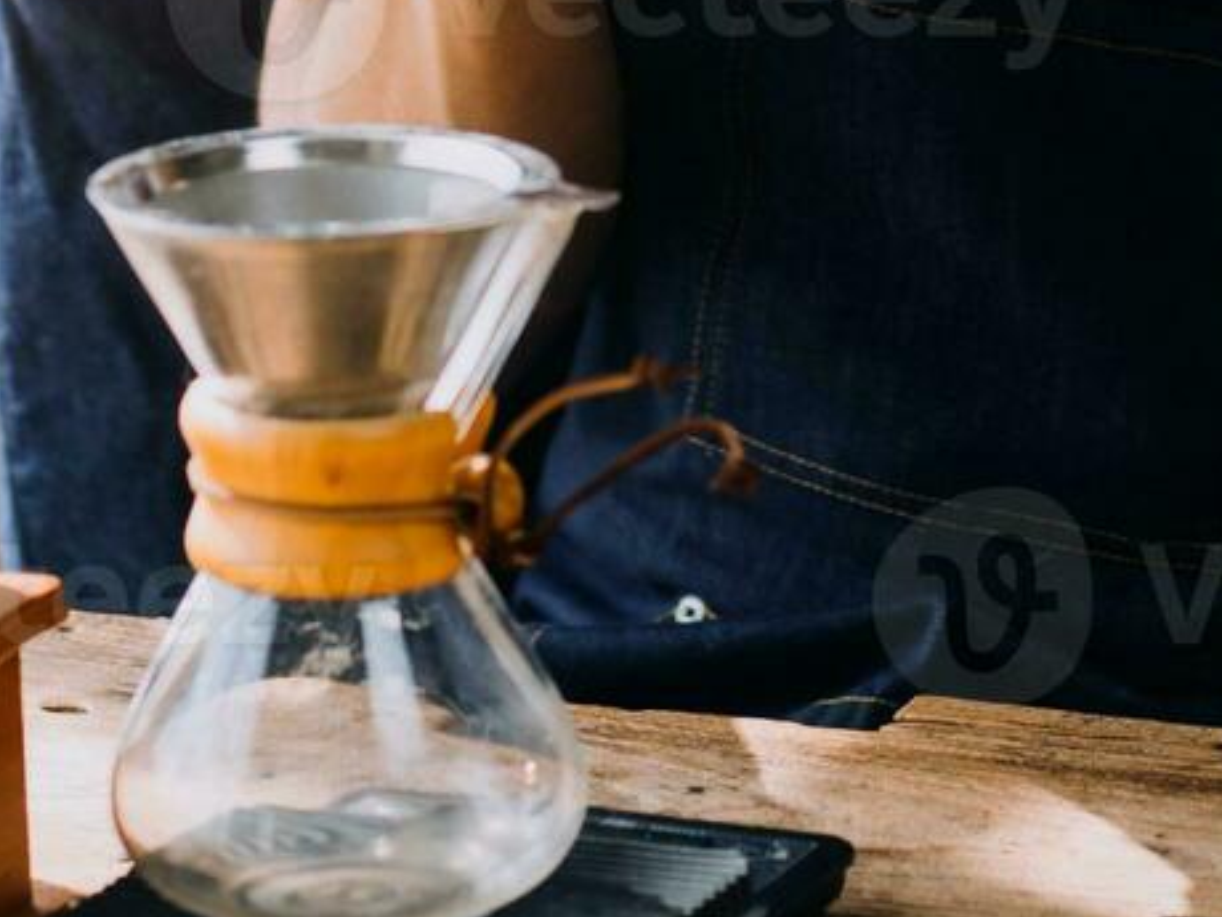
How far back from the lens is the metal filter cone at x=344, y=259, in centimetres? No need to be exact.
116cm.
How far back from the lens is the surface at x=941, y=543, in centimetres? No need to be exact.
164cm.
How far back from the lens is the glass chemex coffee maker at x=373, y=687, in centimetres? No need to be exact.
119cm.
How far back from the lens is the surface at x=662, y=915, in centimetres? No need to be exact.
120cm.
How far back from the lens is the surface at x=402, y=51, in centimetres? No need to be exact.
175cm.
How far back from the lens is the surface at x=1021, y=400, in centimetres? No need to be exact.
165cm.
